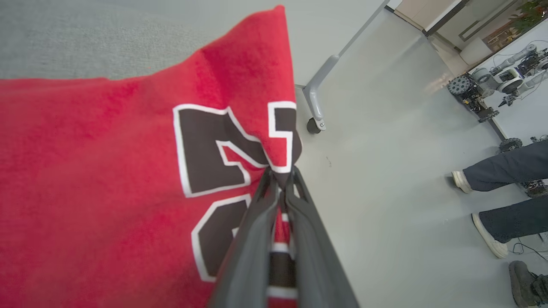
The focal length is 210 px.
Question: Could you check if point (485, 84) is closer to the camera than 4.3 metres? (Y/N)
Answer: Y

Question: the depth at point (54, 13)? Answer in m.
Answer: 0.19

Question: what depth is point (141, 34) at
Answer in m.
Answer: 0.23

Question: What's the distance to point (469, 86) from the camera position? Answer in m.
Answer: 2.19

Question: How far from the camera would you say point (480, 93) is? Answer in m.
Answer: 2.23

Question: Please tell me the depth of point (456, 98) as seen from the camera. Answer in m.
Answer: 2.26

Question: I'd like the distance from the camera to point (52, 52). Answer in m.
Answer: 0.17

